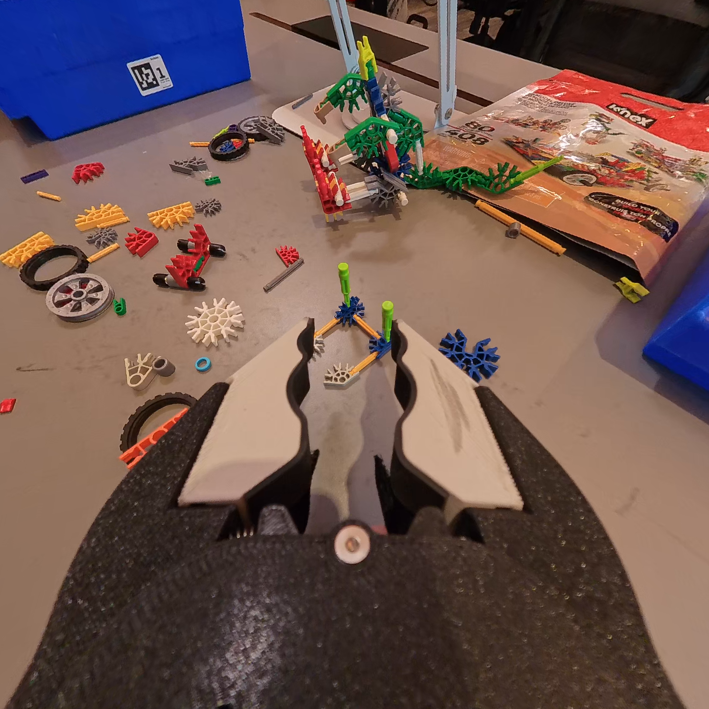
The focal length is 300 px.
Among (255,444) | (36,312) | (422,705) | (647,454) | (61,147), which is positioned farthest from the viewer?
(61,147)

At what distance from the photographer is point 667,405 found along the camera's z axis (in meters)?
0.176

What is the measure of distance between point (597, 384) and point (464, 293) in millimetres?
101

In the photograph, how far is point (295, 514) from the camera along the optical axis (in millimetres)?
150

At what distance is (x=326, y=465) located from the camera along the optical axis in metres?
0.162

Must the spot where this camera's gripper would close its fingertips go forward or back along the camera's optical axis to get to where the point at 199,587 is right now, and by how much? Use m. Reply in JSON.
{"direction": "back", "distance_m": 0.107}

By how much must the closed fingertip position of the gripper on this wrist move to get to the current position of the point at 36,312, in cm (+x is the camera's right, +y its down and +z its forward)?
(-23.2, -1.6, 6.4)

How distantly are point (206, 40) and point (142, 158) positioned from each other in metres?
0.185

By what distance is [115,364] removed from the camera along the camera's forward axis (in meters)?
0.194

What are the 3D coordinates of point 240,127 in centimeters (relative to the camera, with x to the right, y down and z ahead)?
(-13.0, -25.9, 34.0)

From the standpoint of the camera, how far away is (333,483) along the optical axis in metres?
0.158

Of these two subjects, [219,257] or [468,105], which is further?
[468,105]

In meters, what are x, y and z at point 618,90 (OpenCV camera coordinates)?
(0.339, -0.339, 0.382)

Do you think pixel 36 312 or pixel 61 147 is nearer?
pixel 36 312

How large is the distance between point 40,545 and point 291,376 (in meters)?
0.164

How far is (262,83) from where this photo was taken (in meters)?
0.417

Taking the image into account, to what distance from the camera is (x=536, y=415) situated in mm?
175

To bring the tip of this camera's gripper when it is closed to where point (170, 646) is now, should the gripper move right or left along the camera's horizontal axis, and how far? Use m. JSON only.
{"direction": "left", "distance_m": 0.026}

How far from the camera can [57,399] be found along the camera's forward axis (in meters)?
0.182

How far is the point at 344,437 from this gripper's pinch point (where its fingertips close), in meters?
0.065

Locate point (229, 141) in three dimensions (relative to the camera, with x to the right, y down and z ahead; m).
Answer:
(-0.140, -0.238, 0.332)

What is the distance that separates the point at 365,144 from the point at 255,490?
229 mm

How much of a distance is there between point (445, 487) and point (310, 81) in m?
0.552

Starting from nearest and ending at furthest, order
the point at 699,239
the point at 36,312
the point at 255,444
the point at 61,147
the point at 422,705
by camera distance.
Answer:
the point at 422,705 → the point at 255,444 → the point at 36,312 → the point at 699,239 → the point at 61,147

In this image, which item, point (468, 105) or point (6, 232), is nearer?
point (6, 232)

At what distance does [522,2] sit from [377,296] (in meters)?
2.555

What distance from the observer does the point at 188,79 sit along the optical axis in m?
0.380
